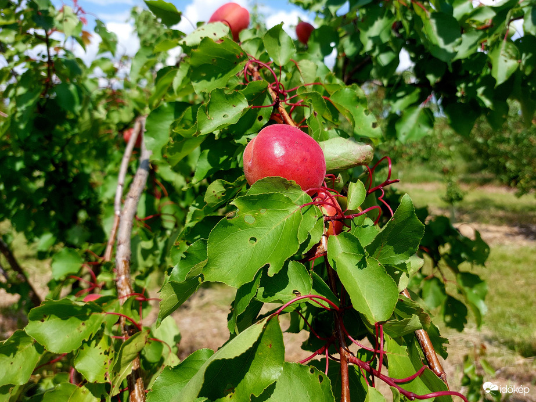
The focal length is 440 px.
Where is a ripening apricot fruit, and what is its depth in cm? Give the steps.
Pixel: (285, 157)
Opposite edges: (244, 149), (325, 165)
Apparent size = √((325 - 244)² + (165 - 149)²) = 83 px
Physical size ≈ 5.0 cm
Depth = focal length · physical size / apparent size = 440 · 5.0 / 83 = 26.5 cm
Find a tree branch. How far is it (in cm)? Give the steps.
Pixel: (428, 350)
Opposite edges: (403, 291), (447, 387)
Apparent size = √((447 - 403)² + (387 - 291)²) = 106 px
Physical size ≈ 6.5 cm
Depth = focal length · physical size / apparent size = 440 · 6.5 / 106 = 27.0 cm
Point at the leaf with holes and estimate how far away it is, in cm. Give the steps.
Pixel: (255, 238)
Opposite edges: (205, 277), (309, 197)
Apparent size = √((309 - 205)² + (277 - 197)²) = 131 px
Physical size ≈ 7.1 cm
Depth = focal length · physical size / apparent size = 440 · 7.1 / 131 = 23.8 cm
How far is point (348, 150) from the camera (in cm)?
30.8
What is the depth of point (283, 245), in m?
0.238
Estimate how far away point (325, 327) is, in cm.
33.4
